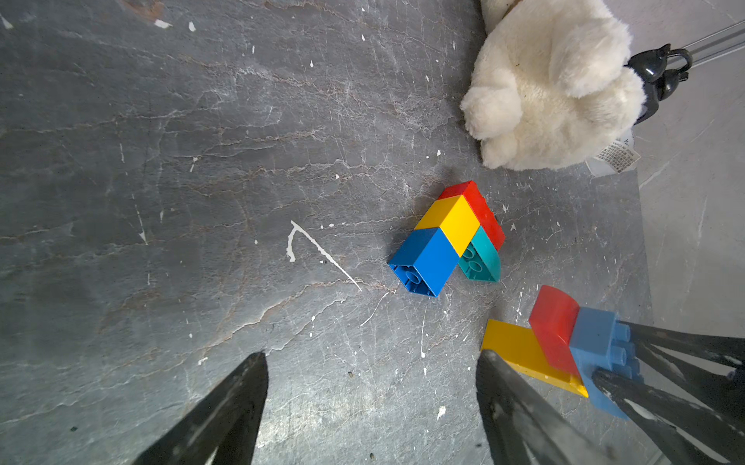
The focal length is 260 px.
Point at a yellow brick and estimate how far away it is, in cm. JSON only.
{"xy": [448, 215], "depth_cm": 20.7}
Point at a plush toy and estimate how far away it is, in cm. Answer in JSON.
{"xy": [570, 36], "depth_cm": 18.7}
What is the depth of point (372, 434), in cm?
18.9
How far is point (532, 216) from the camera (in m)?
0.33
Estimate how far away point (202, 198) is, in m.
0.15
